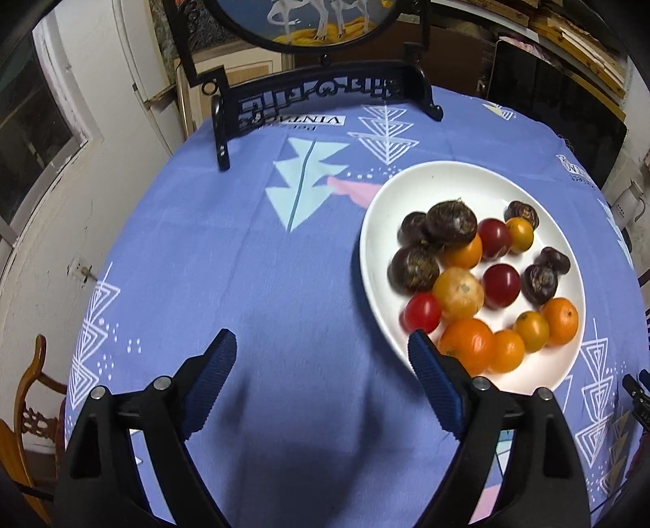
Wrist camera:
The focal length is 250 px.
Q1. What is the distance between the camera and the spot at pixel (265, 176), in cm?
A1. Somewhere near 29.1 centimetres.

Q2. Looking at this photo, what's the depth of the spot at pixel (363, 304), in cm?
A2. I'd estimate 20.3 centimetres.

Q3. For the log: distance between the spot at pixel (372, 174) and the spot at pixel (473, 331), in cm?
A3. It comes to 21.4 centimetres.

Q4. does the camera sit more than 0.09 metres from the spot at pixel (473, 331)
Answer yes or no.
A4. Yes.

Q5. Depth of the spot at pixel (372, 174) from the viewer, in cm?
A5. Close to 28.1 centimetres.

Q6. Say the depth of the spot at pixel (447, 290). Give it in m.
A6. 0.163 metres, roughly.

